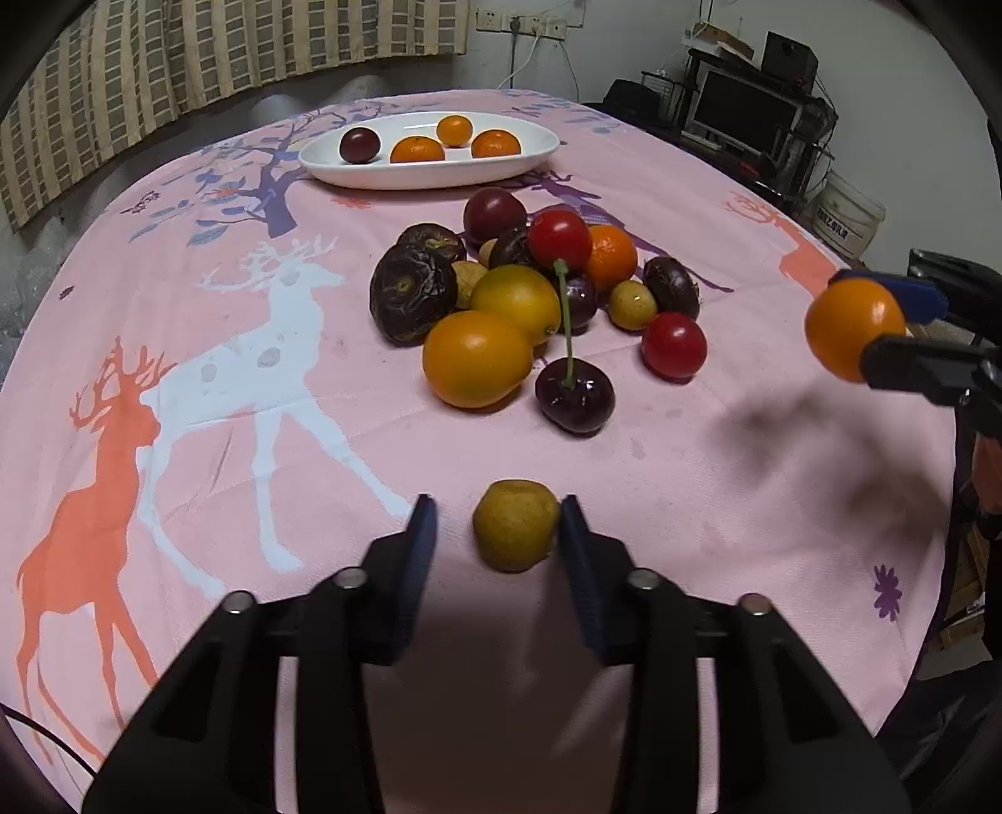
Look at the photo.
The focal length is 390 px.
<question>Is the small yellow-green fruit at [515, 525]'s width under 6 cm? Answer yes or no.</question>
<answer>yes</answer>
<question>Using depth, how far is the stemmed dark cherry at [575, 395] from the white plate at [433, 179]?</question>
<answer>21.2 cm</answer>
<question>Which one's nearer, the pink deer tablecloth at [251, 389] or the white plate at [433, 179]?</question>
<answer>the pink deer tablecloth</answer>
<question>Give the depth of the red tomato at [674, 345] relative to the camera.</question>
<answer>15.7 cm</answer>
